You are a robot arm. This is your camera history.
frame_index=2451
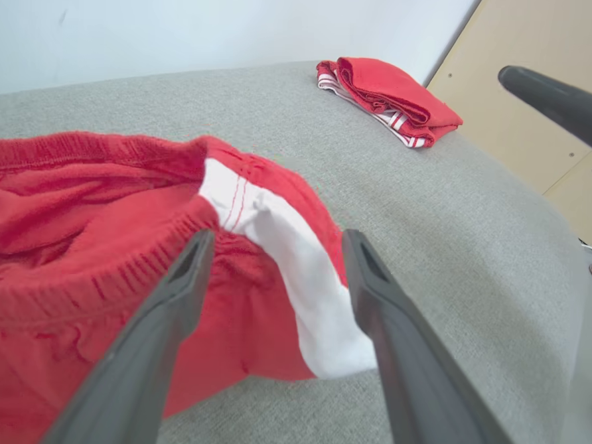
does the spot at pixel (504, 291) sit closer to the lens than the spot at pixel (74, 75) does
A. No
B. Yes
B. Yes
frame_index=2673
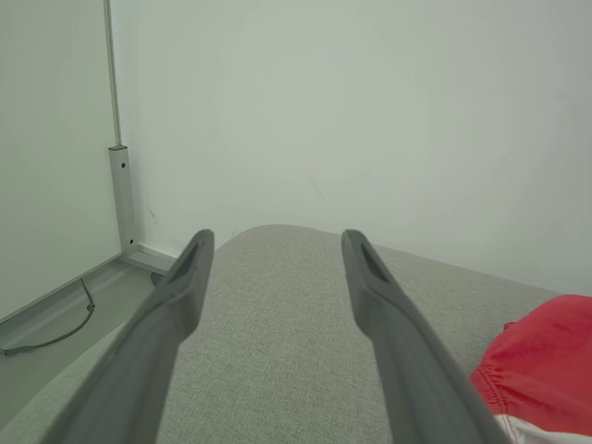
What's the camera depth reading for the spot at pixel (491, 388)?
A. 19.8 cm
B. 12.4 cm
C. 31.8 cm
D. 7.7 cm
A. 19.8 cm
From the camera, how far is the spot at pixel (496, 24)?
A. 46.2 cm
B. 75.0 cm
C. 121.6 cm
A. 46.2 cm
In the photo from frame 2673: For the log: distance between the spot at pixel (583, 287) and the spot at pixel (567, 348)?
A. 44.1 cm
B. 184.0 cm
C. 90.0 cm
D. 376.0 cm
A. 44.1 cm
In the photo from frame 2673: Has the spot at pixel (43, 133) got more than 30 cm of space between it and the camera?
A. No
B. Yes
B. Yes
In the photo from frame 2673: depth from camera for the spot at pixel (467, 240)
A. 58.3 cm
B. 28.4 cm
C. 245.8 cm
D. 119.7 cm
A. 58.3 cm
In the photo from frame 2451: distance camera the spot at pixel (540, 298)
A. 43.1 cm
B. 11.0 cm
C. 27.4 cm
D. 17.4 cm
C. 27.4 cm
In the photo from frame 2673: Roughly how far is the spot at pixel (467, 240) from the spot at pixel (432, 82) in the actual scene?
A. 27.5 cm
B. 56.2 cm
A. 27.5 cm
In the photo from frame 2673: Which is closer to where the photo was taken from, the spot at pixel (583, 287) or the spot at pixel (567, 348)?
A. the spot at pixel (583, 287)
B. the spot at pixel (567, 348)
B. the spot at pixel (567, 348)
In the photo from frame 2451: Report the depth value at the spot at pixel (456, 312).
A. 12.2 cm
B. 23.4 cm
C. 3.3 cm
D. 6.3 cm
B. 23.4 cm
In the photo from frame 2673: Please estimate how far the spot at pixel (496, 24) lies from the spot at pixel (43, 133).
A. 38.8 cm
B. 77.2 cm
B. 77.2 cm
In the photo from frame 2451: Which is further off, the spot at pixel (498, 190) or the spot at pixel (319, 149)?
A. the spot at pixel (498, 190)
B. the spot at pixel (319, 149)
A. the spot at pixel (498, 190)
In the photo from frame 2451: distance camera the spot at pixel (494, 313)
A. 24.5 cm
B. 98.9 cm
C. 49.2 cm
A. 24.5 cm
